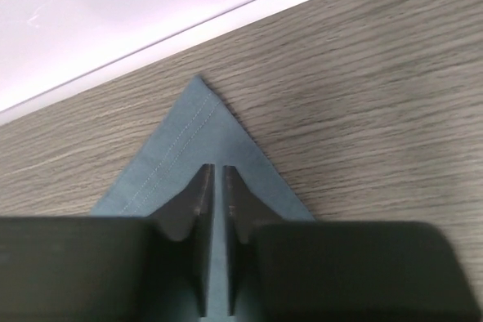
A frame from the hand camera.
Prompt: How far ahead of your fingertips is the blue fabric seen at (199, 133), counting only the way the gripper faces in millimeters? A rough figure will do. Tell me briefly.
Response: 28 millimetres in the pointing direction.

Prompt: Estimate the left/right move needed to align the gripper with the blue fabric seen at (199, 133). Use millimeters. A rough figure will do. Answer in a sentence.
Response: That's 10 millimetres to the left.

